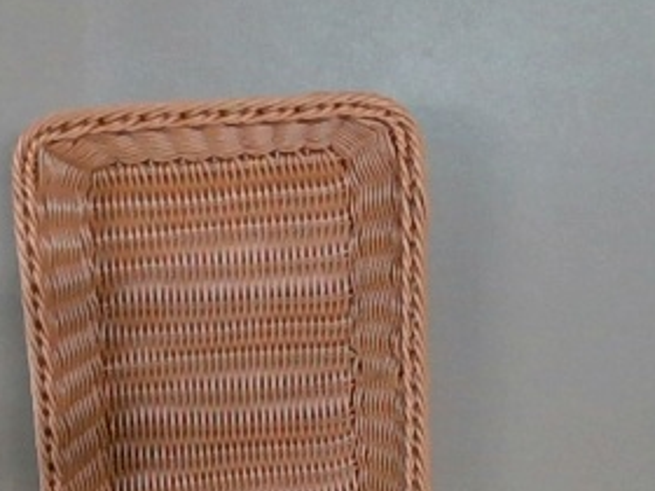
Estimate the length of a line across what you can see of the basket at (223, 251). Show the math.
Actual size ~ 24.6 cm
Edges: (32, 380), (425, 356)
Apparent size = sqrt((425 - 32)**2 + (380 - 356)**2) = 394 px
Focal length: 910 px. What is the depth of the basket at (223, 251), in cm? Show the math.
Distance from the camera = focal length * actual size / apparent size = 910 * 24.6 / 394 = 56.8 cm
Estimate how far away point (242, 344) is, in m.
0.617
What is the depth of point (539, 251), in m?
0.605
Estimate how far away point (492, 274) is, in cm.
60.8
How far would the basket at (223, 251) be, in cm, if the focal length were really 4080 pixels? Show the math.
Distance from the camera = focal length * actual size / apparent size = 4080 * 24.6 / 394 = 254.7 cm
